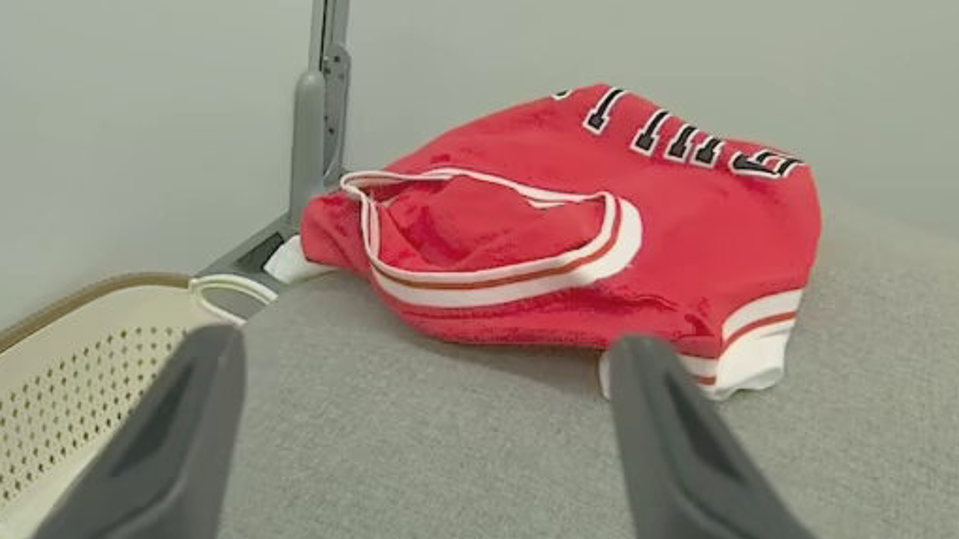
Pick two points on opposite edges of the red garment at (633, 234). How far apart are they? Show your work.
Actual span ≈ 22.5 cm
Opposite edges: (349, 176), (809, 271)
Span in the image = √((809 - 349)² + (271 - 176)²) = 470 px
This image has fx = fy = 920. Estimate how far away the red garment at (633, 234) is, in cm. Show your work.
Depth = focal length · actual span / span in the image = 920 · 22.5 / 470 = 44.0 cm
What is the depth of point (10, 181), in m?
0.666
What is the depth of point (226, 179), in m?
0.924
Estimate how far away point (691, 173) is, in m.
0.472
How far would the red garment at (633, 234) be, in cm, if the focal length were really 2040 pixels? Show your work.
Depth = focal length · actual span / span in the image = 2040 · 22.5 / 470 = 97.7 cm
